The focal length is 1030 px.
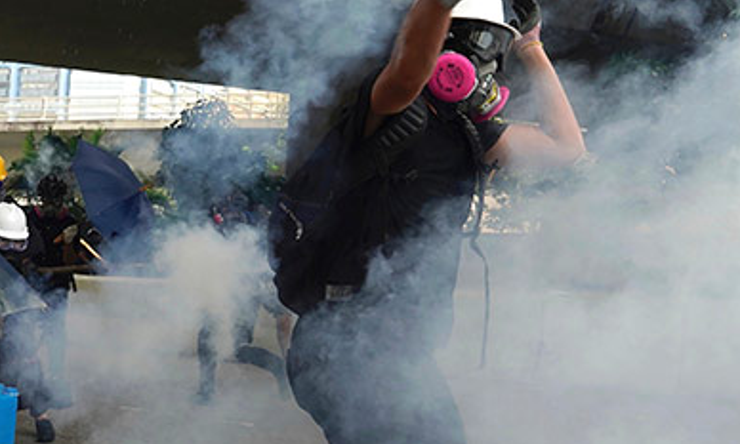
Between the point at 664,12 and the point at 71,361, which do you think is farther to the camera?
the point at 71,361

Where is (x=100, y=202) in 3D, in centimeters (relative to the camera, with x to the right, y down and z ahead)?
(-170, -12, 637)

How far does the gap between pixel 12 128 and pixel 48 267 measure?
2345 centimetres

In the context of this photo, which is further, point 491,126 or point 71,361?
point 71,361

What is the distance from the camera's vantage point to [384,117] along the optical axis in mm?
2149

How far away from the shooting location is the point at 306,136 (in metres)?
2.50

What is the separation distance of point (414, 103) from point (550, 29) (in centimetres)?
517

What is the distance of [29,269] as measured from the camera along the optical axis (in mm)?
5756

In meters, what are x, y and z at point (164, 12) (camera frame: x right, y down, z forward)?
(-2.65, -2.71, 13.08)

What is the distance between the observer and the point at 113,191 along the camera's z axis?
21.0ft

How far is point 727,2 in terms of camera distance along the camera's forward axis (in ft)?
19.5

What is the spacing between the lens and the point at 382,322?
2.35 metres

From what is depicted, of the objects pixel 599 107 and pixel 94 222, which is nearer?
pixel 599 107

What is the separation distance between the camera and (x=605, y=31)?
19.9 feet

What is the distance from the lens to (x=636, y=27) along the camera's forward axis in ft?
19.4

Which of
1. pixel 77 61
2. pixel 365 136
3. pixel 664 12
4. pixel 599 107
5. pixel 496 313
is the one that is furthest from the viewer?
pixel 77 61

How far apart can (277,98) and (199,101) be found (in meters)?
2.21

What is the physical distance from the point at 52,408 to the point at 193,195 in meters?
1.63

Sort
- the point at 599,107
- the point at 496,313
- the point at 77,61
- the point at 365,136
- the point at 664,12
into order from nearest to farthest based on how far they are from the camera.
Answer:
the point at 365,136
the point at 599,107
the point at 664,12
the point at 496,313
the point at 77,61

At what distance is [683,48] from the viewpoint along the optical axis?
5.33 meters

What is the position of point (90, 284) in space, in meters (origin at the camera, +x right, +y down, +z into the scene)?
(-3.49, 0.79, 12.68)

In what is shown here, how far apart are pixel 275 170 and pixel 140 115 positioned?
11.8 m

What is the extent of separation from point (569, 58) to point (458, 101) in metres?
3.55
